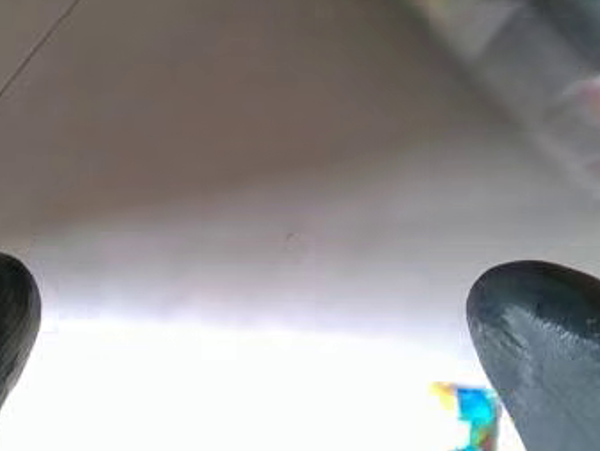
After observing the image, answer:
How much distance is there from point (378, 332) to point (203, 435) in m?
0.181

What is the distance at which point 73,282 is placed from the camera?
2.086ft

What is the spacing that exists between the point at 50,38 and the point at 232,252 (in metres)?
0.263

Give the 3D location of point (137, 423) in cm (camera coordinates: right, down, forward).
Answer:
(-14.4, 17.5, 62.9)

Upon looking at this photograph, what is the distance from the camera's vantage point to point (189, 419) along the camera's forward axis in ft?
2.085

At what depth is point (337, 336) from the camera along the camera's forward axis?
66.1cm

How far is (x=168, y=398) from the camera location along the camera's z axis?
2.086 feet

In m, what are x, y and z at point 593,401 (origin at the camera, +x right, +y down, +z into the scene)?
(0.030, 0.018, 0.081)

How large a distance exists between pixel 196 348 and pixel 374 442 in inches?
6.99

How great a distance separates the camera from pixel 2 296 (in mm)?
84

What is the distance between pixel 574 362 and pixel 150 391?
59.1 cm

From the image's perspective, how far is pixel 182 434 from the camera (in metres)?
0.633

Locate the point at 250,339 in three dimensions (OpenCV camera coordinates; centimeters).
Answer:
(-4.6, 10.3, 65.2)

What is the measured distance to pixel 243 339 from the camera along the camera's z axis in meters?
0.652

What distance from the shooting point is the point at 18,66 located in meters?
0.642

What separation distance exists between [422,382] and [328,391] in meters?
0.085

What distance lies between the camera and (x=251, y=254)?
66.1 centimetres
